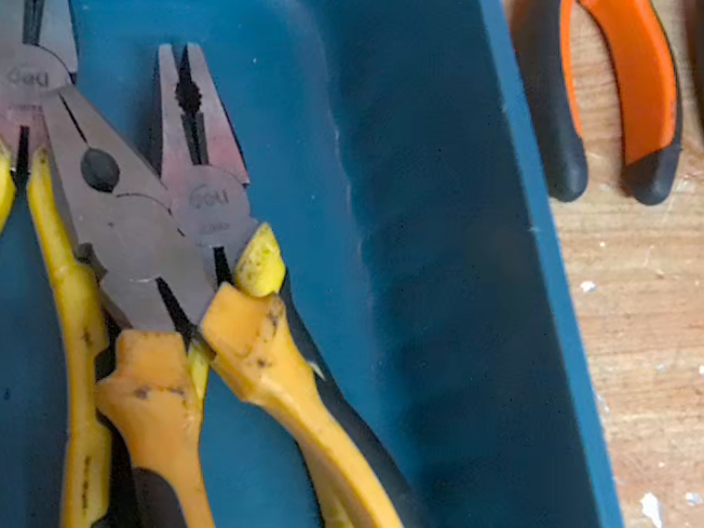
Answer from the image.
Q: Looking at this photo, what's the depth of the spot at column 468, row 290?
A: ~17.6 cm
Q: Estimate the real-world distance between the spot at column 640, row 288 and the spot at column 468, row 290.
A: ~10.1 cm
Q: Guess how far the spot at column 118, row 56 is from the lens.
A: ~19.7 cm
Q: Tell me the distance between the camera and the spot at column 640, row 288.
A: ~25.3 cm
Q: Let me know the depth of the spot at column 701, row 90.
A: ~28.6 cm
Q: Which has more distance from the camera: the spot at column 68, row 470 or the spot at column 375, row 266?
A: the spot at column 375, row 266
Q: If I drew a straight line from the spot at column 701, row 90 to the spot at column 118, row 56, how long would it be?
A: ~20.4 cm
